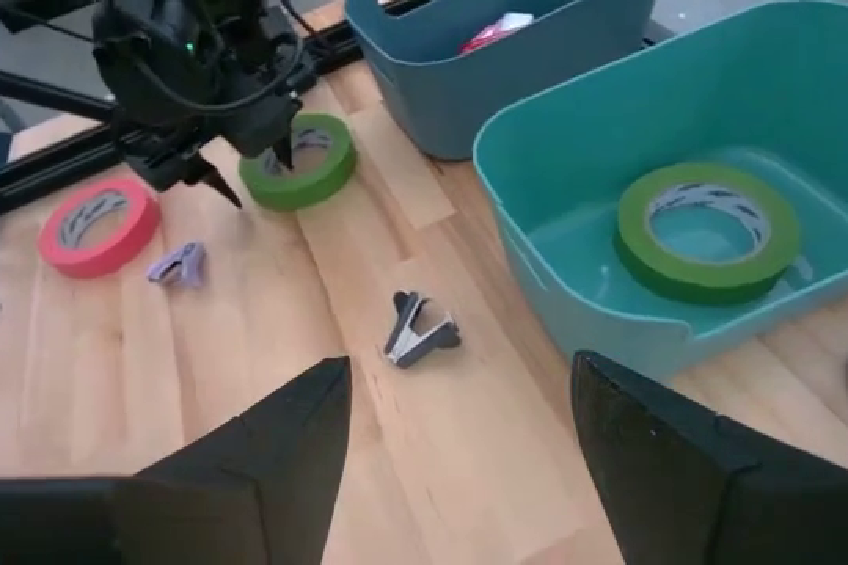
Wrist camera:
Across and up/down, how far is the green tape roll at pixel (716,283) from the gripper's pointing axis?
Right by 18.9cm; down by 6.2cm.

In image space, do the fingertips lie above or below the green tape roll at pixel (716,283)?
Below.

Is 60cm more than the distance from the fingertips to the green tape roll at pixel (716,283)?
Yes.

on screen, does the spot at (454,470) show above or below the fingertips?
Below.

